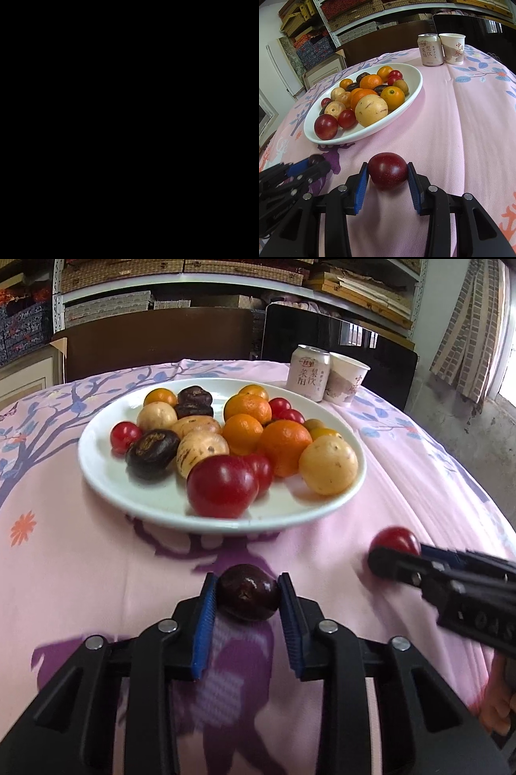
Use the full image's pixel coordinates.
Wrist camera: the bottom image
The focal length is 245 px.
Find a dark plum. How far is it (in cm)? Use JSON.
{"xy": [248, 591], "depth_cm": 10.6}
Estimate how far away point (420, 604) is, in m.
0.137
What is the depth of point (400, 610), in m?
0.135
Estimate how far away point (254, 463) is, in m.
0.162
